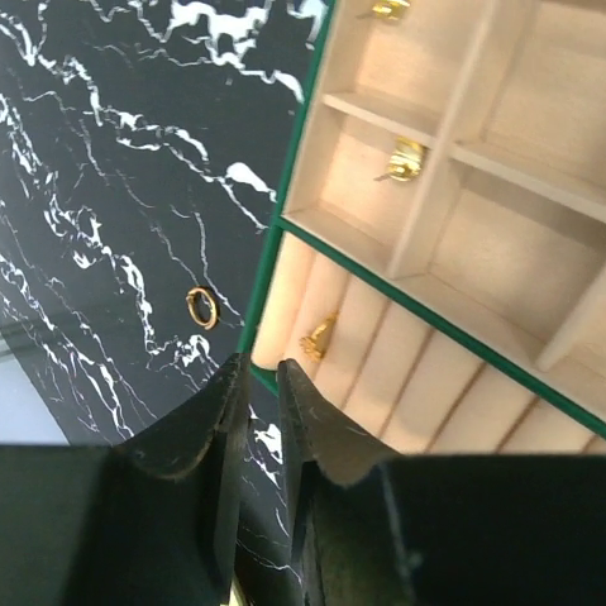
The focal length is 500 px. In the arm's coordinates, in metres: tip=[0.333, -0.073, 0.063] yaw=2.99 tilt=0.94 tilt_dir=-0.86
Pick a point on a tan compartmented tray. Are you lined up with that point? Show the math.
Tan compartmented tray: at (528, 233)
Where the gripper would land, going straight down: (338, 340)
Gap right in the picture: about 0.052 m
Gap up in the picture: about 0.042 m
Picture right, in the arm's axes = (cos(yaw), sin(yaw)) = (cos(2.99), sin(2.99)) = (-0.989, 0.151)
Picture up, in the arm's axes = (-sin(yaw), cos(yaw)) = (-0.151, -0.989)
Move = gap right * picture right + gap up * picture up = 0.052 * (-0.989, 0.151) + 0.042 * (-0.151, -0.989) = (-0.058, -0.034) m
New position = tip + move = (0.333, -0.073) + (-0.058, -0.034) = (0.275, -0.107) m
Distance to move = sqrt((-0.058)^2 + (-0.034)^2) = 0.067 m
Lined up (within 0.02 m)? 0.067 >= 0.02, so no
